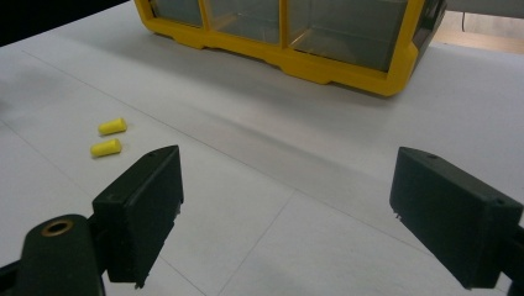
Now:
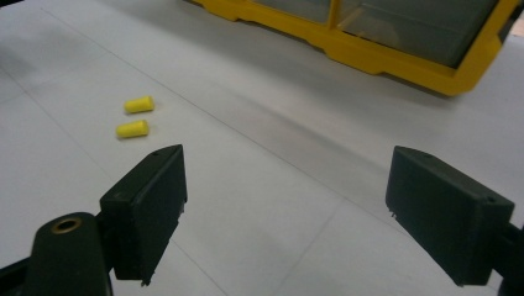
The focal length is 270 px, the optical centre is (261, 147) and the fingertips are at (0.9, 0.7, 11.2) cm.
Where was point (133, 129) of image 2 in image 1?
[107, 147]
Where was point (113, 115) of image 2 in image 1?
[87, 137]
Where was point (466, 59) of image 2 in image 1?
[392, 63]
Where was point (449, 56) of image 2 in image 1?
[381, 62]
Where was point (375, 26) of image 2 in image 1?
[322, 43]
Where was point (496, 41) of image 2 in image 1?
[412, 46]
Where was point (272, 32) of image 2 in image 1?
[235, 56]
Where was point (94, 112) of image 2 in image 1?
[70, 137]
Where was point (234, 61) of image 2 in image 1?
[200, 83]
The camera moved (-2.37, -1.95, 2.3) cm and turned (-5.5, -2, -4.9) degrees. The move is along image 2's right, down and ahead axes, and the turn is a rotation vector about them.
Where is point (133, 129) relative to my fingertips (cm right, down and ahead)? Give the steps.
In image 1: (107, 147)
Lens distortion: small
With the camera's turn undone = (107, 147) rotated by (5.5, 2, 4.9) degrees = (120, 109)
Parallax in y = 109 - 129 = -20 px
Pixels from centre = 109 - 147 = -38 px
Depth = (focal length × move down - pixels from centre × move ahead) / parallax = (270 × (-1.95) - (-38) × 2.3) / (-20) = (-526.5 - (-87.4)) / (-20) = -439.1 / (-20) = 22.0 cm
Right of the camera = (x - centre x) × depth / focal length = (133 - 261) × 22.0 / 270 = -10.4 cm
Down from the camera = (y - centre y) × depth / focal length = (129 - 147) × 22.0 / 270 = -1.5 cm
Offset = (right, down, depth) - fingertips = (-10.4, -1.5, 22.0) - (0.9, 0.7, 11.2) = (-11.3, -2.2, 10.8) cm
Between the fingers? no
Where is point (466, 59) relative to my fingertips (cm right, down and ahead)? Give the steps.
In image 1: (392, 63)
Lens distortion: small
With the camera's turn undone = (392, 63) rotated by (5.5, 2, 4.9) degrees = (417, 44)
Parallax in x = 417 - 466 = -49 px
Pixels from centre = 417 - 261 = 156 px
Depth = (focal length × move right - pixels from centre × move ahead) / parallax = (270 × (-2.37) - 156 × 2.3) / (-49) = (-639.9 - 358.8) / (-49) = -998.7 / (-49) = 20.4 cm
Right of the camera ≈ 15.7 cm
Down from the camera ≈ -6.7 cm
Offset = (right, down, depth) - fingertips = (15.7, -6.7, 20.4) - (0.9, 0.7, 11.2) = (14.8, -7.4, 9.2) cm
Between the fingers? no
